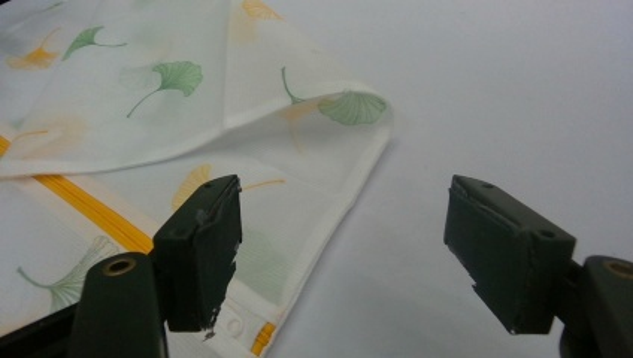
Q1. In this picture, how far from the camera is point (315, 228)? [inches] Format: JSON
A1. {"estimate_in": 6.4}

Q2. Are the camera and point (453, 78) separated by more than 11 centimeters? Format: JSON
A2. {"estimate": true}

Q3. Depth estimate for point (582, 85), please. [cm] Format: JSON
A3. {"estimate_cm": 20.4}

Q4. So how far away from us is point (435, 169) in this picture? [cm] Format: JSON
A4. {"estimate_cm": 17.8}

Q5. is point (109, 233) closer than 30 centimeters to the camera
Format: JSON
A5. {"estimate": true}

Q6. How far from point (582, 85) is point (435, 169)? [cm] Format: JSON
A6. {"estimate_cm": 12.0}

